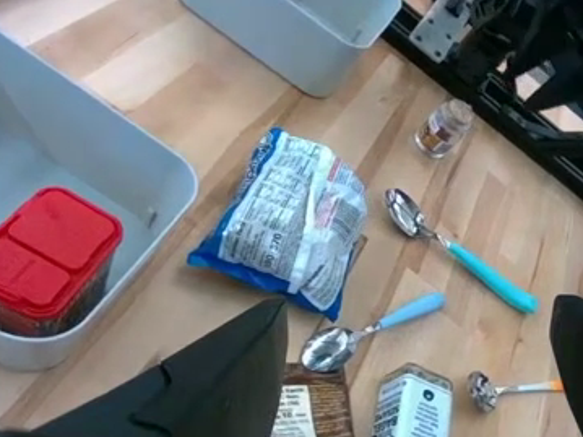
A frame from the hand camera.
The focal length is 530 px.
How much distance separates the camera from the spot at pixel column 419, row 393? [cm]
About 36.4 cm.
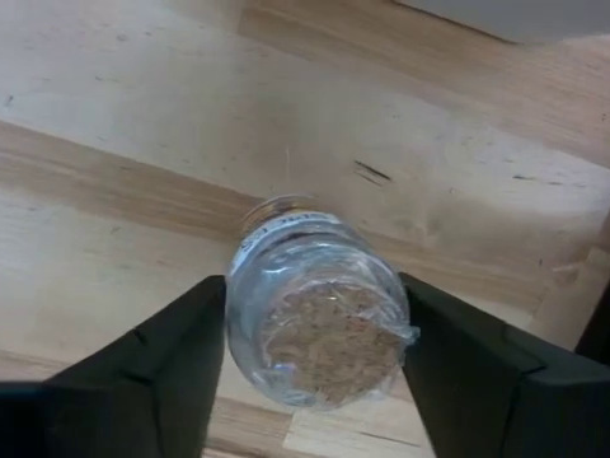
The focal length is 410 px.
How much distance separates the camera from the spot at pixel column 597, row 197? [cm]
About 15.0 cm.
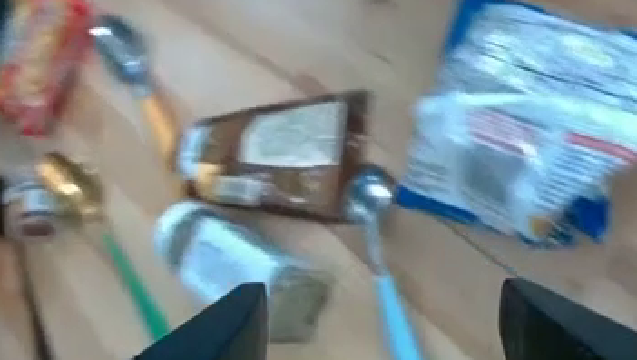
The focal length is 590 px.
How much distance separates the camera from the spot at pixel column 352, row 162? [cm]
About 34.3 cm.
